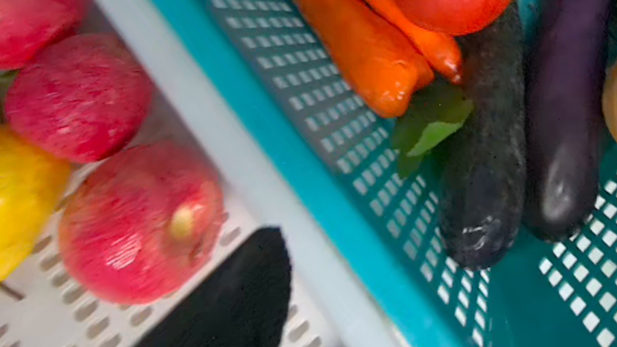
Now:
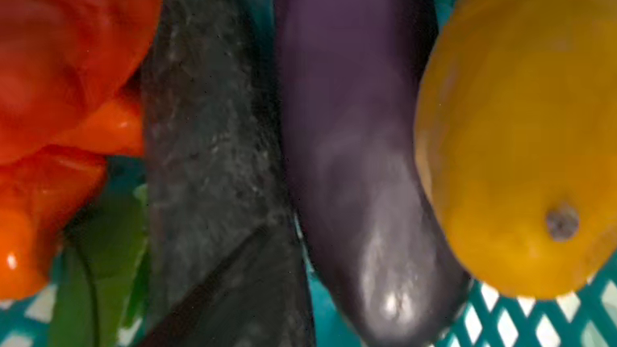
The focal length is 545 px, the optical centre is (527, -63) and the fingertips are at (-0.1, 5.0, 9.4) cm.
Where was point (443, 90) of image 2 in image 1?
out of view
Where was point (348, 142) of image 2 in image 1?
[566, 90]
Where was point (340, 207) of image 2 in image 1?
[552, 121]
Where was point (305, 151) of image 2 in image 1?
[544, 89]
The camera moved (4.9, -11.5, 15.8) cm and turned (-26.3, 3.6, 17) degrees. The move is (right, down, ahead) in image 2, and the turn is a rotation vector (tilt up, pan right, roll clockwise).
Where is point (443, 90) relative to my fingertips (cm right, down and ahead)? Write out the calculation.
Match in image 1: out of view, so can't triangulate
Estimated depth ≈ 11.0 cm
Right of the camera ≈ -1.7 cm
Down from the camera ≈ 2.9 cm
Offset = (right, down, depth) - fingertips = (-1.7, 2.9, 11.0) - (-0.1, 5.0, 9.4) = (-1.6, -2.1, 1.6) cm
Between the fingers? no
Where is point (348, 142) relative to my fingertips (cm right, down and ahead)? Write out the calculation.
Match in image 1: (566, 90)
Lens distortion: small
Corrected for the turn = (566, 90) rotated by (26.3, -3.6, -17) degrees = (536, -174)
Parallax in y = -174 - 142 = -316 px
Pixels from centre = -174 - (-63) = -111 px
Depth = (focal length · move down - pixels from centre · move ahead) / parallax = (545 · (-11.5) - (-111) · 15.8) / (-316) = (-6267.5 - (-1753.8)) / (-316) = -4513.7 / (-316) = 14.3 cm
Right of the camera ≈ -4.7 cm
Down from the camera ≈ 5.0 cm
Offset = (right, down, depth) - fingertips = (-4.7, 5.0, 14.3) - (-0.1, 5.0, 9.4) = (-4.6, 0.0, 4.9) cm
Between the fingers? no
